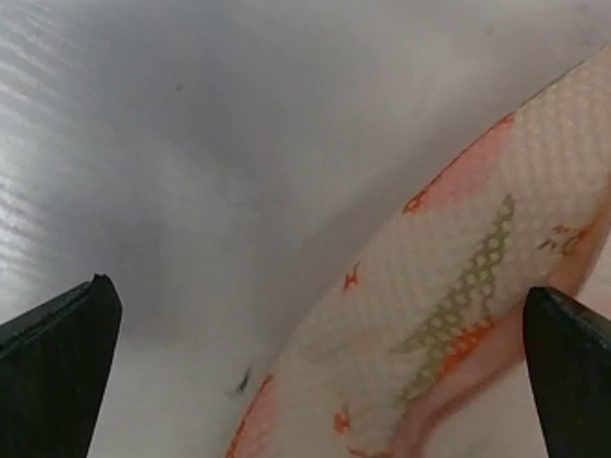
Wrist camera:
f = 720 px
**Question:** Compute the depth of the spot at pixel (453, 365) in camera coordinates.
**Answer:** about 14.3 centimeters

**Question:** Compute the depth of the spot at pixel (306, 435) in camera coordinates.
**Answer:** about 14.5 centimeters

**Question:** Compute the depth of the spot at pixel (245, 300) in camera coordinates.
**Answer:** about 19.6 centimeters

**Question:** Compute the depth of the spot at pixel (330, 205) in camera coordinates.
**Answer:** about 19.3 centimeters

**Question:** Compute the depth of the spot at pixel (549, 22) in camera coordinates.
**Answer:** about 19.0 centimeters

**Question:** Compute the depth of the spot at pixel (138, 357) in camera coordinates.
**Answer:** about 19.5 centimeters

